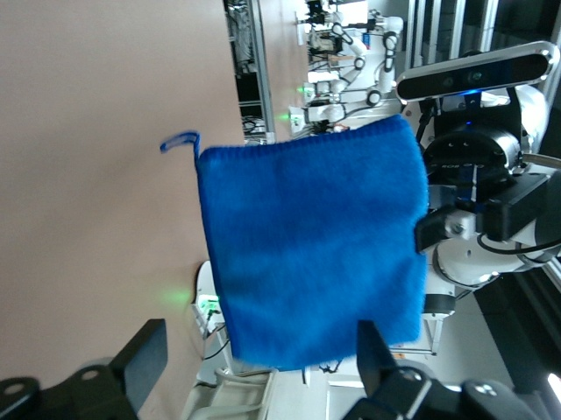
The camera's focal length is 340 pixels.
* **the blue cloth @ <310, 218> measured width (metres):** 0.154
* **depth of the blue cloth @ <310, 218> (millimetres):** 254
